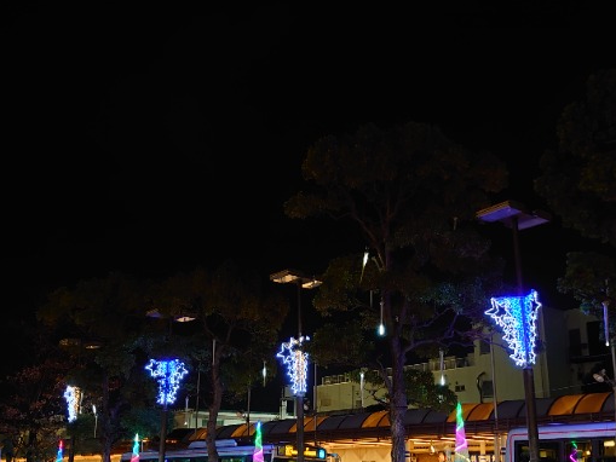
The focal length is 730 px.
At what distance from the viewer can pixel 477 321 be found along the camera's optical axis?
59.2ft

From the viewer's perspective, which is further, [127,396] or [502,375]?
[502,375]

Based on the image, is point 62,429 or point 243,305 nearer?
point 243,305

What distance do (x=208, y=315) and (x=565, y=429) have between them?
12.2 m

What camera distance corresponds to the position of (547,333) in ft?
139

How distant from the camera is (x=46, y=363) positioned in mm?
34481

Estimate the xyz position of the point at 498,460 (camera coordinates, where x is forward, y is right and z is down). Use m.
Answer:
(26.22, 7.01, 8.48)

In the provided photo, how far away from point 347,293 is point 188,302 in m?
8.61

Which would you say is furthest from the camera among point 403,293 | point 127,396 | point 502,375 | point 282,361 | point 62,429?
point 502,375

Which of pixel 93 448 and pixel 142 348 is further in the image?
pixel 93 448

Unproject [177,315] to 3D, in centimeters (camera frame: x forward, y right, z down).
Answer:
(2538, -451, 293)

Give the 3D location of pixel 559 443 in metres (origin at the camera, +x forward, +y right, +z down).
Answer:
(19.72, 7.02, 5.93)

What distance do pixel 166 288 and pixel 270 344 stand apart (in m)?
4.11

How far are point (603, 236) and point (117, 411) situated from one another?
22975 millimetres

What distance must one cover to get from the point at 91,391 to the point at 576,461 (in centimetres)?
1971

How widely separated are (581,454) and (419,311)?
6.13 meters

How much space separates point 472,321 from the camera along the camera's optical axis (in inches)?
720

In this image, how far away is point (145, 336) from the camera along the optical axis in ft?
87.4

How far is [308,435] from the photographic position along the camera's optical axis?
33151 mm

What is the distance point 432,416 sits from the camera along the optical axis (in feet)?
96.5

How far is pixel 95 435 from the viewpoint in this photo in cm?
3086

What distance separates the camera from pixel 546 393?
4113cm

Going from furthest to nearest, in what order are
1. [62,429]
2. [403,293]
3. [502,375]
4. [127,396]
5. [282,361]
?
1. [502,375]
2. [62,429]
3. [127,396]
4. [282,361]
5. [403,293]
